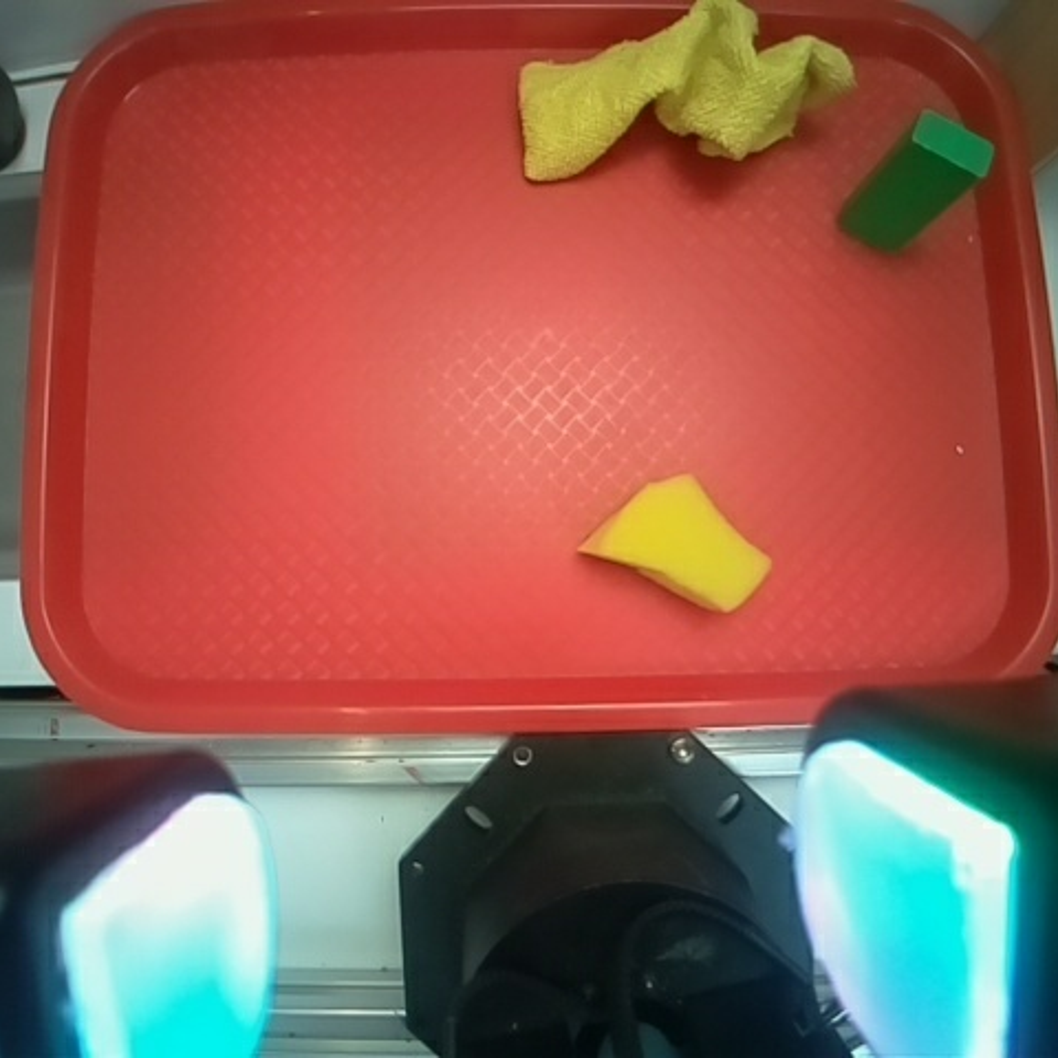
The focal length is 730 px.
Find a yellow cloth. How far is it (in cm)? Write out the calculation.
Pixel: (677, 91)
Edges: (520, 103), (853, 64)
Size in pixels = sqrt((853 - 520)**2 + (103 - 64)**2) = 335 px
Real size ~ 12.9 cm
Depth = focal length * real size / size in pixels = 730 * 12.9 / 335 = 28.1 cm
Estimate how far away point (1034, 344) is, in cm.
28.3
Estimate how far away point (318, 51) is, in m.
0.298
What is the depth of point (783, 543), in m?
0.291
